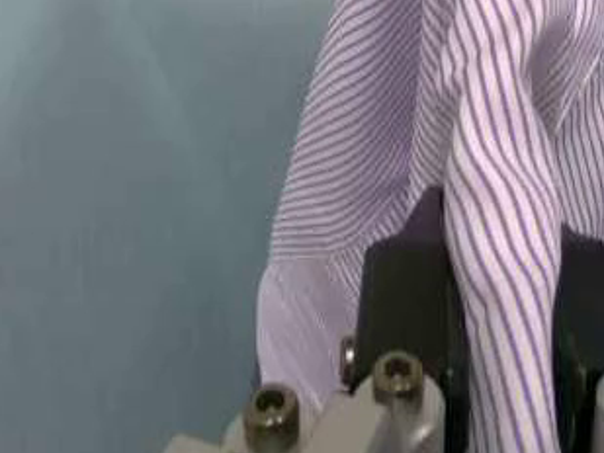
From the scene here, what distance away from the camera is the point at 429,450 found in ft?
0.29

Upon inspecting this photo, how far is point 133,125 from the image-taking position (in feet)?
1.97

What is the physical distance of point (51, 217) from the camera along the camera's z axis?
0.53m

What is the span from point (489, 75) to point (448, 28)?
0.69 inches

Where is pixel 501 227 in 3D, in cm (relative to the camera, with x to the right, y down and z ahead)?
(3.5, 0.0, 10.7)

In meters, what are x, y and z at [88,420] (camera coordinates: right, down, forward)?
(-0.165, 0.116, 0.536)

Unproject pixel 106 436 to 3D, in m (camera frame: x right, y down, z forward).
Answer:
(-0.156, 0.129, 0.550)

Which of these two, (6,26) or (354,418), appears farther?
(6,26)

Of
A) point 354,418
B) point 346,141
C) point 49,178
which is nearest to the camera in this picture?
point 354,418

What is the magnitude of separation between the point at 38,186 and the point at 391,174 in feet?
1.34

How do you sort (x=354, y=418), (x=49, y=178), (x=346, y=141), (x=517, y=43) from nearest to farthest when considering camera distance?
(x=354, y=418) → (x=517, y=43) → (x=346, y=141) → (x=49, y=178)

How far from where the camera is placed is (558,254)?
10.7 centimetres

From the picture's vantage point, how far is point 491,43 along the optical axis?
0.12m

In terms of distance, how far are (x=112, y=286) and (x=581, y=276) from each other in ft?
1.66

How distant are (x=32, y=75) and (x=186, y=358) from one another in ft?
0.76

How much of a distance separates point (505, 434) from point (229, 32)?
20.92 inches

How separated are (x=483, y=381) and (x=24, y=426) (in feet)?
1.50

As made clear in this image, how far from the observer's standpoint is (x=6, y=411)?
1.568 ft

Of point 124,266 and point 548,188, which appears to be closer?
point 548,188

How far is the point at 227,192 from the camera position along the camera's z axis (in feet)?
2.18

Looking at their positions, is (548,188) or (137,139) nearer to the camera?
(548,188)

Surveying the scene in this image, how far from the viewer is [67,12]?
57.3cm

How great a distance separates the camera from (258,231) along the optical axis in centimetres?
68.7
